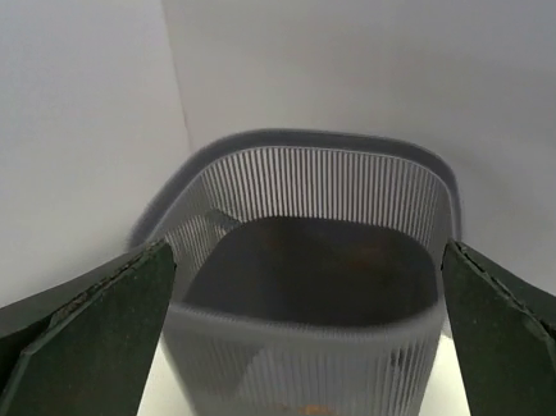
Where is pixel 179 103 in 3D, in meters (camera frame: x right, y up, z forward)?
(-0.159, 0.172, 0.836)

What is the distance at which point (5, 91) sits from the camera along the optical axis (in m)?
0.644

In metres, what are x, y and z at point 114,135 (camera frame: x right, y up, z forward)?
(-0.242, 0.110, 0.774)

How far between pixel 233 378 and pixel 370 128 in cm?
33.1

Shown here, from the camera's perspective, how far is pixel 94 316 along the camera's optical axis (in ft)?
0.344

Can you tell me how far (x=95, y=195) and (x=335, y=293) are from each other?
41.5 cm

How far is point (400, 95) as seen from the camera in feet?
1.717

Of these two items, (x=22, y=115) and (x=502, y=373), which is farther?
(x=22, y=115)

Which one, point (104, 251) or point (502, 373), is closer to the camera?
point (502, 373)

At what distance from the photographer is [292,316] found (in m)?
0.622

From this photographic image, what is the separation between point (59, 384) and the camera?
0.093 m

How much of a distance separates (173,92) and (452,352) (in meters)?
0.571

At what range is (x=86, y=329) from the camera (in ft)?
0.335

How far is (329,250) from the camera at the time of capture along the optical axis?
55.7 cm

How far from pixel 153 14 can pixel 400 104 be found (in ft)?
1.362

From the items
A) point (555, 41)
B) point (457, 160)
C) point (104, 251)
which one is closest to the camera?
point (555, 41)

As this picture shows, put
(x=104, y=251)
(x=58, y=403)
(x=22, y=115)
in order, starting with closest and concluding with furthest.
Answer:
(x=58, y=403)
(x=22, y=115)
(x=104, y=251)

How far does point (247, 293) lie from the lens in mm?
561

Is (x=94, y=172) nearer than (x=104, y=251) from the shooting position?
Yes

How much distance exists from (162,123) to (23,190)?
22.5cm

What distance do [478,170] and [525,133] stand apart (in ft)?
0.221

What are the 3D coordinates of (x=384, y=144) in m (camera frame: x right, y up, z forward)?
(0.103, 0.062, 0.476)

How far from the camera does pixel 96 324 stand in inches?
4.18
